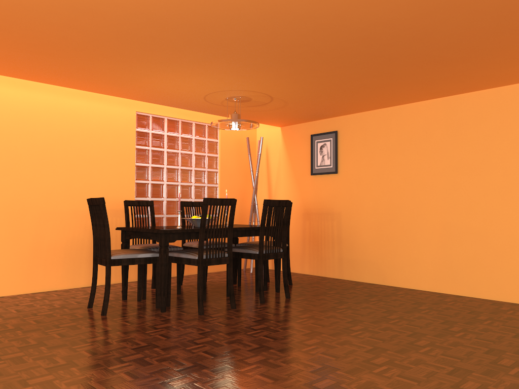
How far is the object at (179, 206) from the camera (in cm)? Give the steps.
Opposite edges: (179, 189), (178, 227)
True span ≈ 29.6 cm
Apparent span = √((179 − 178)² + (227 − 189)²) = 38 px
Focal length ≈ 450 px
Depth = focal length × true span / apparent span = 450 × 29.6 / 38 = 350.5 cm
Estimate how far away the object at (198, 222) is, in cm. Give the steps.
Opposite edges: (183, 218), (213, 219)
True span ≈ 25.4 cm
Apparent span = √((213 − 183)² + (219 − 218)²) = 30 px
Depth = focal length × true span / apparent span = 450 × 25.4 / 30 = 381.0 cm
